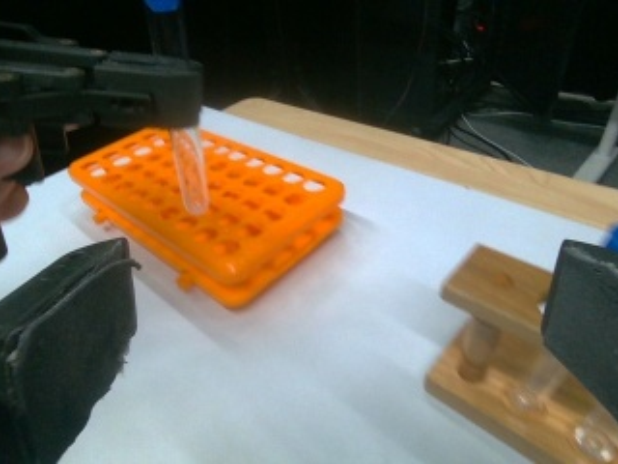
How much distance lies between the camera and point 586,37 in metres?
1.751

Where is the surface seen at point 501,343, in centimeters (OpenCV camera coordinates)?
(10.7, 6.2, 23.7)

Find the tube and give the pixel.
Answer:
(190, 174)

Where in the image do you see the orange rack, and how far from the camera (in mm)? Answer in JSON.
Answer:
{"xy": [253, 223], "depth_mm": 292}

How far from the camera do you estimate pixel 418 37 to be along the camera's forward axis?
1374 millimetres

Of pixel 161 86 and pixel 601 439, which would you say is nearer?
pixel 161 86

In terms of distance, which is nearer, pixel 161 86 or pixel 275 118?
pixel 161 86

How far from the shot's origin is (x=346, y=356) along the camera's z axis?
0.843 feet

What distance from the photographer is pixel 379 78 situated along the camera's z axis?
1493 millimetres

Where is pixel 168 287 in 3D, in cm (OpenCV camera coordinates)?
(-10.7, 4.2, 31.7)

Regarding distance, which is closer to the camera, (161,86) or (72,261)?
(72,261)

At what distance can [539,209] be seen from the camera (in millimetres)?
382

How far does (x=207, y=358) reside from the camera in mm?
264

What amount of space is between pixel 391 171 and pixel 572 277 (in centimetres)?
34.6

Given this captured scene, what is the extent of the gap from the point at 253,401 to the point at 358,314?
0.288 ft

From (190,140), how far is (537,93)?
5.540 feet

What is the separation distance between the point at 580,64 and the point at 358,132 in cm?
178.9

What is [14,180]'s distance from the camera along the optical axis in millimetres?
174

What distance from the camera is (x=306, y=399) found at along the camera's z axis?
9.35 inches
